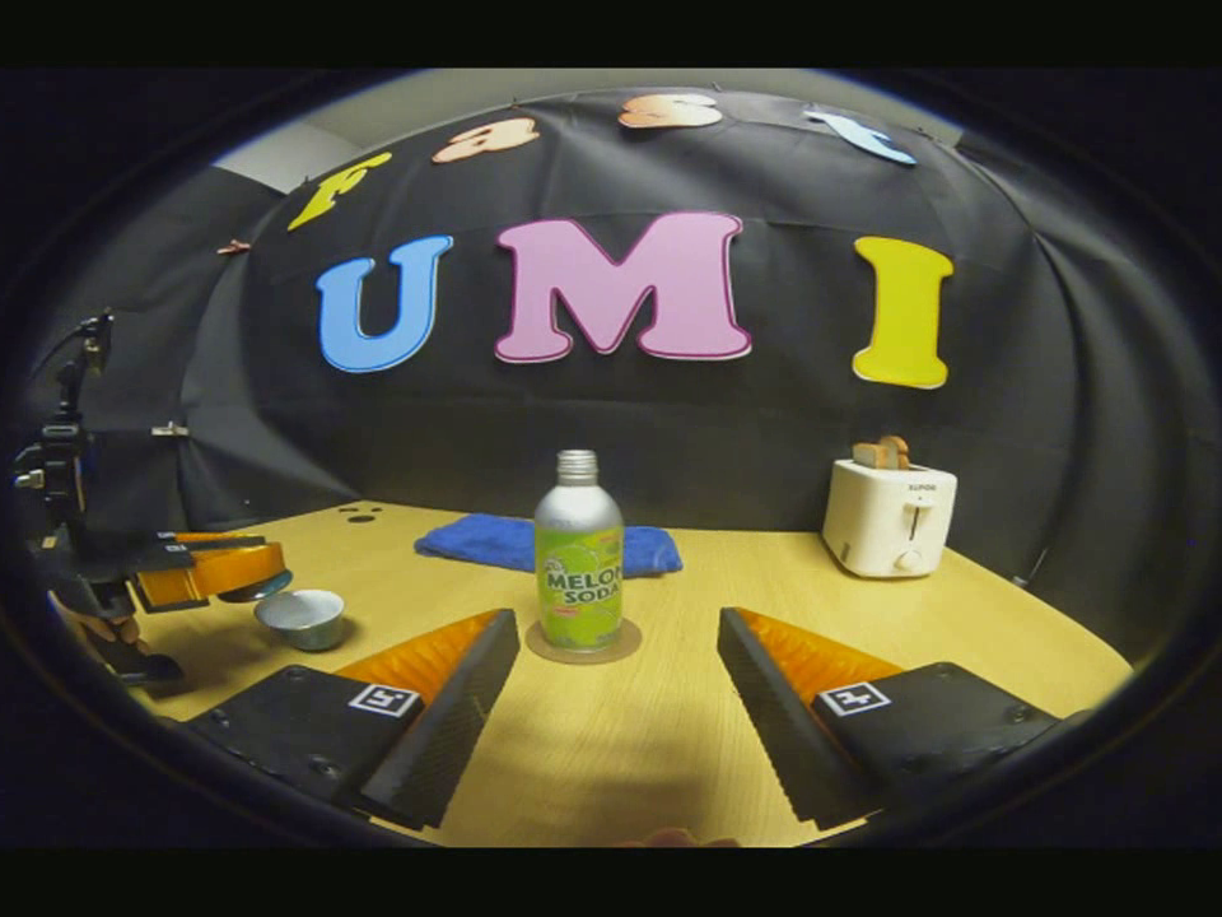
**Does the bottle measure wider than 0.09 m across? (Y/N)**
N

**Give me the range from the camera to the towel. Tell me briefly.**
That's 0.545 m.

